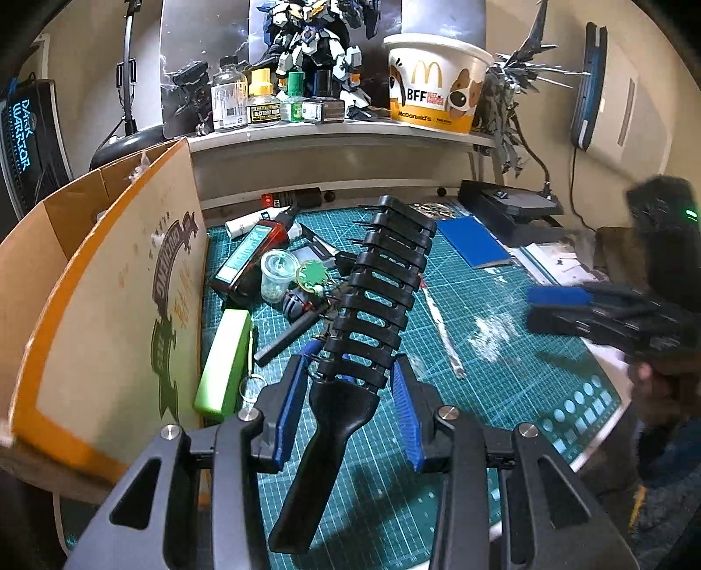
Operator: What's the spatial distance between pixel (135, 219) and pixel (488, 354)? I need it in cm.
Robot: Roughly 30 cm in a straight line.
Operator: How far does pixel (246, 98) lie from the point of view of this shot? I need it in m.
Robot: The camera is 0.27 m from pixel (246, 98).
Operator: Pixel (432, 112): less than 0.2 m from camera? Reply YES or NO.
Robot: NO
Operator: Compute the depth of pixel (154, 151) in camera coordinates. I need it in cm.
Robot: Estimated at 23 cm.
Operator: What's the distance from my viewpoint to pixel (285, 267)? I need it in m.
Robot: 0.24 m.
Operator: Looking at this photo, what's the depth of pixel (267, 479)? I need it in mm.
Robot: Roughly 147 mm from the viewpoint.
